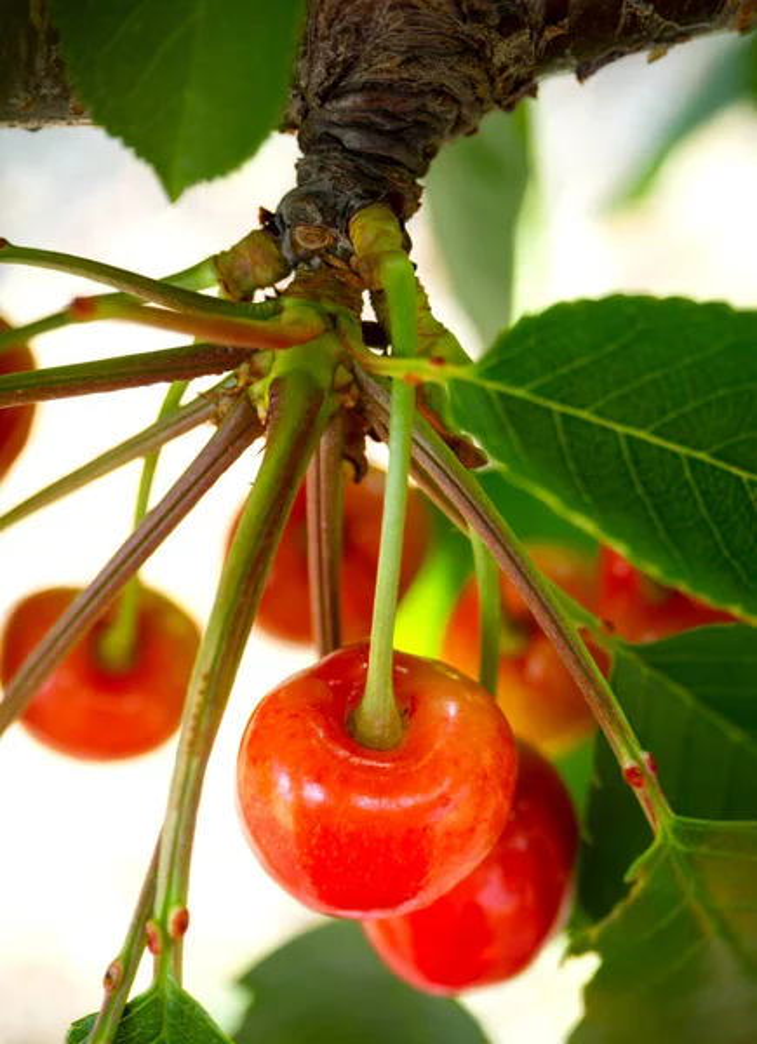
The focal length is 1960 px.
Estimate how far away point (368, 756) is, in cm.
15.5
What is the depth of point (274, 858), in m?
0.156
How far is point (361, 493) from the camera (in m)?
0.214
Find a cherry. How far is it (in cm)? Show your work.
Pixel: (373, 796)
Endpoints: (244, 816), (515, 754)
Size in the image = √((515 - 244)² + (816 - 754)²) = 278 px
Physical size ≈ 2.2 cm
Depth = focal length × physical size / size in the image = 1960 × 2.2 / 278 = 15.5 cm
